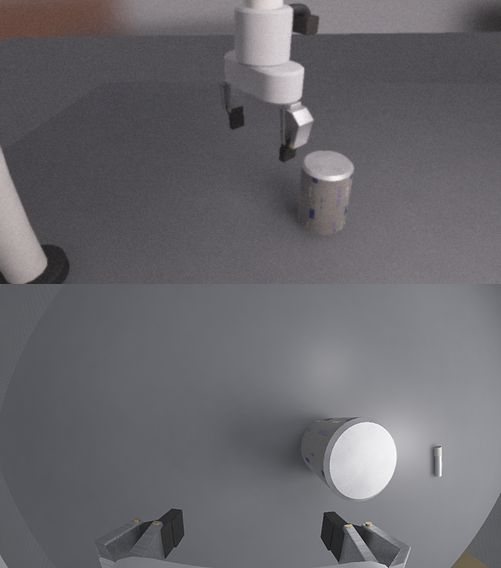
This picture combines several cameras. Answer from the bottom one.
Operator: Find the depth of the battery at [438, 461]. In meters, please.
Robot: 0.246 m
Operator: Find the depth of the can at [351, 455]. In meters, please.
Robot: 0.158 m
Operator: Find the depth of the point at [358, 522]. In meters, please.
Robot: 0.267 m
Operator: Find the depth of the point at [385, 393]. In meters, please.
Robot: 0.260 m
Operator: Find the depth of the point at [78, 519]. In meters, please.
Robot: 0.295 m
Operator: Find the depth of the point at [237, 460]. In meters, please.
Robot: 0.274 m
